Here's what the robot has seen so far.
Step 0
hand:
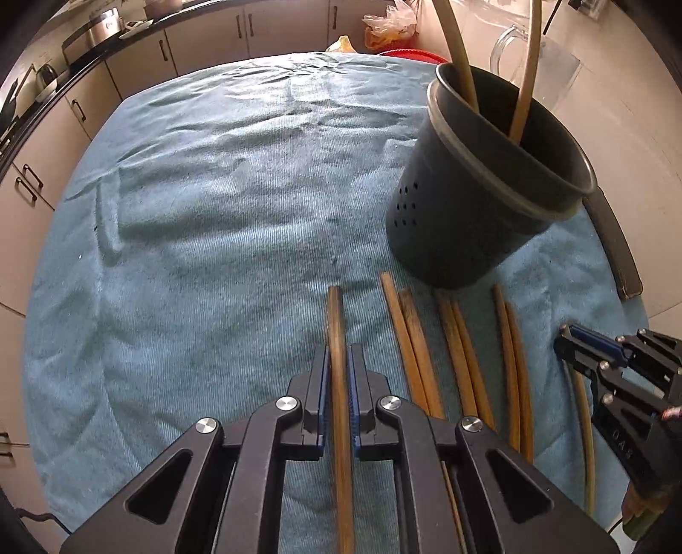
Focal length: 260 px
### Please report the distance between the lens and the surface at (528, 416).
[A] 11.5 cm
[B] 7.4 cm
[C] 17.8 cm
A

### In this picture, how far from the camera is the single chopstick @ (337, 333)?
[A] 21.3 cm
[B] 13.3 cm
B

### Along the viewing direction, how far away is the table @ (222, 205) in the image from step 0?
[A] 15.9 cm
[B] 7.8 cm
A

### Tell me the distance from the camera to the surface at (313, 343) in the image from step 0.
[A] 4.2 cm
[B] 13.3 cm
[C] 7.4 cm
B

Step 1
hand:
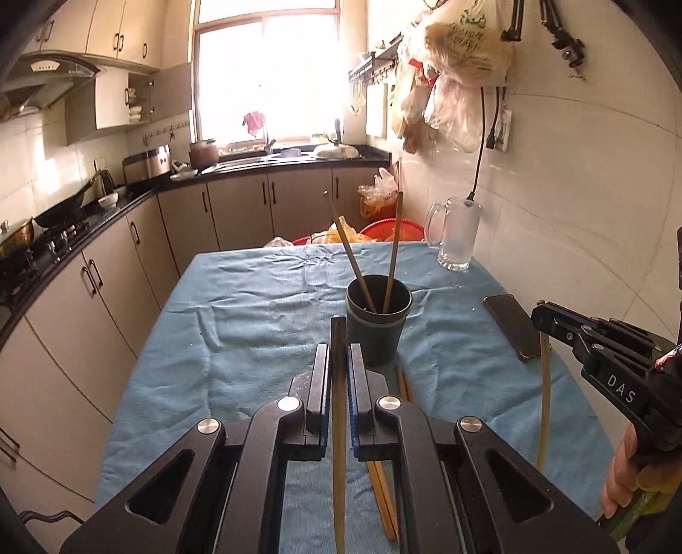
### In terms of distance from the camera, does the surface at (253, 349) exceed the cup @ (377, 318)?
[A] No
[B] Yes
B

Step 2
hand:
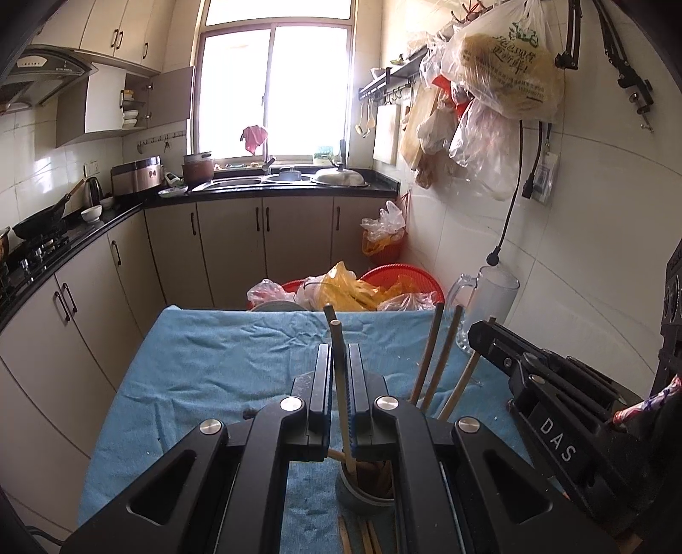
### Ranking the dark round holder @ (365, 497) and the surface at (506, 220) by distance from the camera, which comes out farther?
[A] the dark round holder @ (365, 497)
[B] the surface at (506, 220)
B

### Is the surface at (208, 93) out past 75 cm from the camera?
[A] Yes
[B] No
A

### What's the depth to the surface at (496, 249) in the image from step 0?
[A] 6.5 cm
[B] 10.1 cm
B

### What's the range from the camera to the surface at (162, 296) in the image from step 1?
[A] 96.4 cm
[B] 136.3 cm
B

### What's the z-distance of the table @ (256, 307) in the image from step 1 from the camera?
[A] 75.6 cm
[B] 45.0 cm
B

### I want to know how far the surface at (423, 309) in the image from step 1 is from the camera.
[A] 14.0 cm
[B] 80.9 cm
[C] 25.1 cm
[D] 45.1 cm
D

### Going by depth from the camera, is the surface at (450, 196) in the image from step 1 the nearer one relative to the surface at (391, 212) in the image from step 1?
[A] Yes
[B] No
A

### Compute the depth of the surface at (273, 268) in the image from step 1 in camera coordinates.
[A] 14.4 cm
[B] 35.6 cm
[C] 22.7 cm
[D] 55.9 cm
D

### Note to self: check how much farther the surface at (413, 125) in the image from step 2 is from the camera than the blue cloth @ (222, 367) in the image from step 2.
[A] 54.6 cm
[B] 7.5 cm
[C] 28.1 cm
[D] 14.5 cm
A

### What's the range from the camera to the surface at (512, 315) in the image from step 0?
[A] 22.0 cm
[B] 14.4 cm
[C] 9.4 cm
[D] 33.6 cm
B

